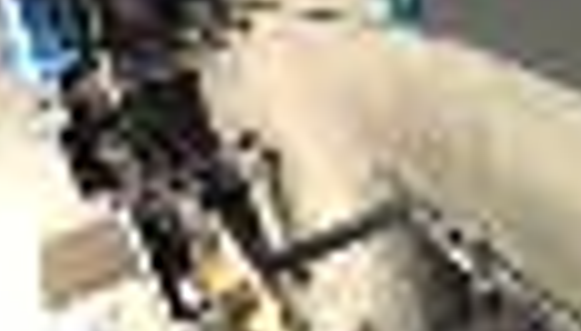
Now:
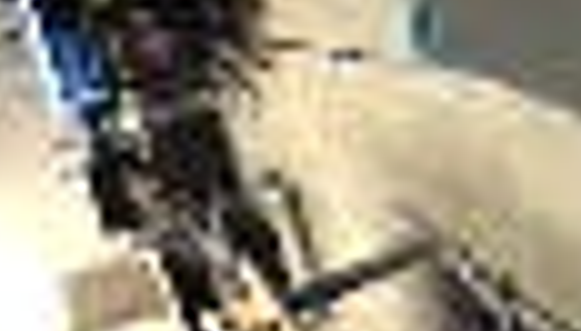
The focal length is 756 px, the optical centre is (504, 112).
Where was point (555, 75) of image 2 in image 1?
[539, 43]
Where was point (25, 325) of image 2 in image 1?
[1, 291]
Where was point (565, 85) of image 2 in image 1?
[550, 55]
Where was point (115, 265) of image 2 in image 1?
[91, 229]
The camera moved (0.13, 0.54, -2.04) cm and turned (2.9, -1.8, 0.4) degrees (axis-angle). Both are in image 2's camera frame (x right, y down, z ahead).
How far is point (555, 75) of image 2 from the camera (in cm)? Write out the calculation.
Match in image 1: (539, 43)
Lens distortion: small
Without the rotation = (539, 43) rotated by (-2.9, 1.8, -0.4) degrees = (562, 81)
Disparity in x = 562 - 555 = 7 px, too small to triangulate
Depth ≈ 58.0 cm
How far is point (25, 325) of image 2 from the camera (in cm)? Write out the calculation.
Match in image 1: (1, 291)
Lens distortion: too large to triangulate
Depth ≈ 541.1 cm
